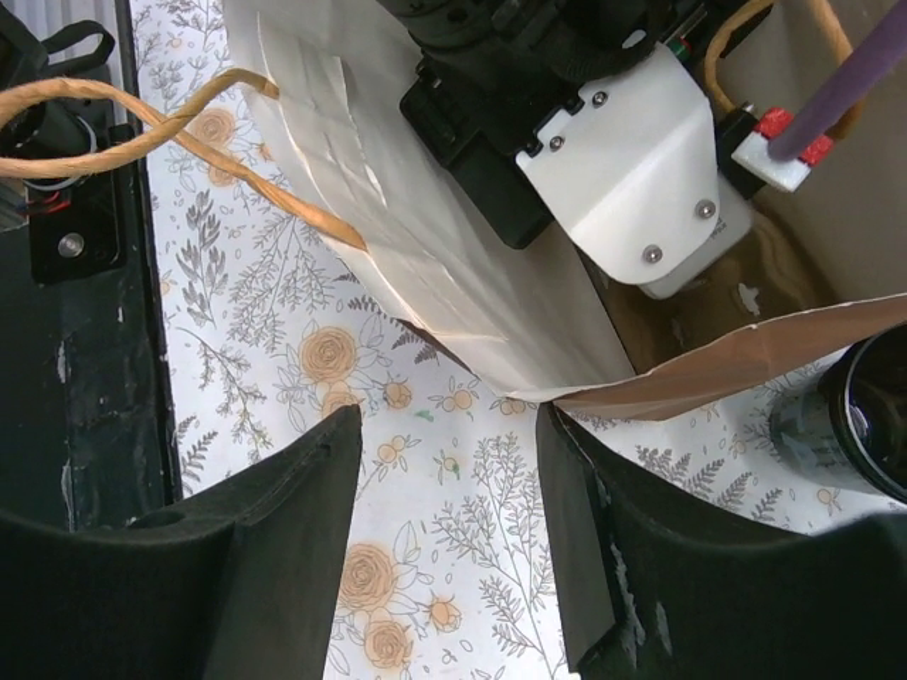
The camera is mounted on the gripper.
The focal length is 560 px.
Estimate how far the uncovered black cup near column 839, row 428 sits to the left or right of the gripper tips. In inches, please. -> Right: 7.1 inches.
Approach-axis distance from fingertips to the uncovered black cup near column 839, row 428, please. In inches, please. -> 2.2 inches.
